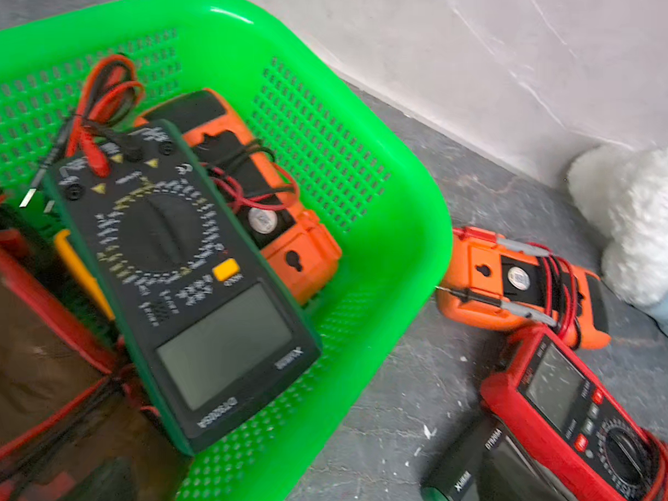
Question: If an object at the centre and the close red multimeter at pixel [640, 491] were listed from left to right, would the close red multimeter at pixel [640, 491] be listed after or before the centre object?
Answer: after

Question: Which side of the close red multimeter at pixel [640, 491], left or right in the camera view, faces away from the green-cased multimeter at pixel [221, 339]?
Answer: right

